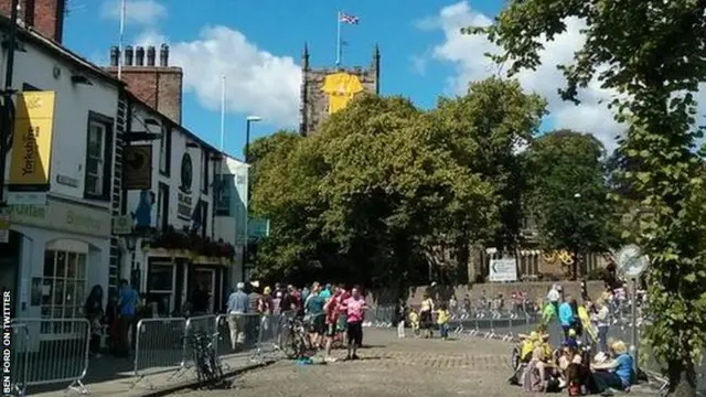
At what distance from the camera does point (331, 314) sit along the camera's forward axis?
23.3 metres

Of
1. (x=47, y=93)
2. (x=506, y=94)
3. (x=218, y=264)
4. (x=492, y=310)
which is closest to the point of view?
(x=47, y=93)

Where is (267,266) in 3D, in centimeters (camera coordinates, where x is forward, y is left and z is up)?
(5856, 570, -452)

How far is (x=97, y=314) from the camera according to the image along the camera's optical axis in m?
22.0

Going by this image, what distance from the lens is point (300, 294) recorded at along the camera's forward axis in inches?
1262

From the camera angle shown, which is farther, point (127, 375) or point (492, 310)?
point (492, 310)

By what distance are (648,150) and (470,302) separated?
38.7 m

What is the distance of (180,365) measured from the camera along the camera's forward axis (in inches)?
674

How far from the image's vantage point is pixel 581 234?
208 ft

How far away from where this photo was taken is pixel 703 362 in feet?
45.0

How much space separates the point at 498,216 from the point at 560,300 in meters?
23.7

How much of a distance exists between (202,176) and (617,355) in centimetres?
2151

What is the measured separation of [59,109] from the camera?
2161 cm

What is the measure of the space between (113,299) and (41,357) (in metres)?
10.5

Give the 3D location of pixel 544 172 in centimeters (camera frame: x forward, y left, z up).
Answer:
(6150, -1339, 181)

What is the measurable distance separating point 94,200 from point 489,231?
103 ft

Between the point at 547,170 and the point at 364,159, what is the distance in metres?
20.4

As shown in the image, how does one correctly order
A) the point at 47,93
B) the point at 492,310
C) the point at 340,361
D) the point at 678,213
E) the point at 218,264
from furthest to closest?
1. the point at 492,310
2. the point at 218,264
3. the point at 340,361
4. the point at 47,93
5. the point at 678,213

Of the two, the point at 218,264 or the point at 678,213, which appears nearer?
the point at 678,213

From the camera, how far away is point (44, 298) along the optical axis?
21.2 meters

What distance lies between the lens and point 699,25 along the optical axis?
12.3 metres

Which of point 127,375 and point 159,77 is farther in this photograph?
point 159,77

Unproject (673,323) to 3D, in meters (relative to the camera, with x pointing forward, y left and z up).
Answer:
(11.70, -4.26, -1.67)
